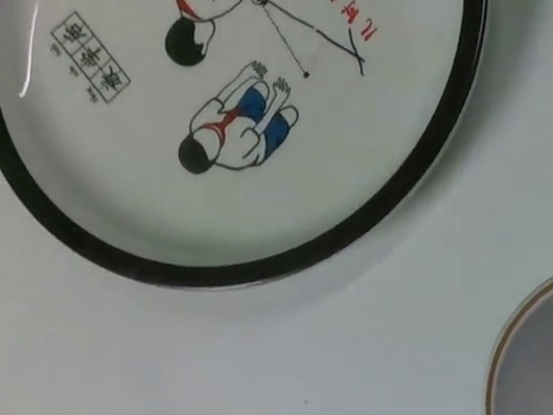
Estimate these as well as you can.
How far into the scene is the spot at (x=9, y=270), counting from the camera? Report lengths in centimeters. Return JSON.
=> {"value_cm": 37.0}
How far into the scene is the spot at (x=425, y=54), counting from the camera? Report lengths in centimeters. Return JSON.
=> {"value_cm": 30.3}
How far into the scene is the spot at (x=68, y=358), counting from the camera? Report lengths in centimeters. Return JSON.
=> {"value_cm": 35.6}
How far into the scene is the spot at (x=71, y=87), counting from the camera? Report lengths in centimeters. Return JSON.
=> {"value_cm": 36.0}
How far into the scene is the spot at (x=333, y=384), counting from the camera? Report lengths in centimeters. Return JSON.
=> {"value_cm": 31.4}
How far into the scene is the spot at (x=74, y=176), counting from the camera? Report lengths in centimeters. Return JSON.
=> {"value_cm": 35.0}
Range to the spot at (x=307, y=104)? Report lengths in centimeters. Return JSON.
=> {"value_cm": 32.3}
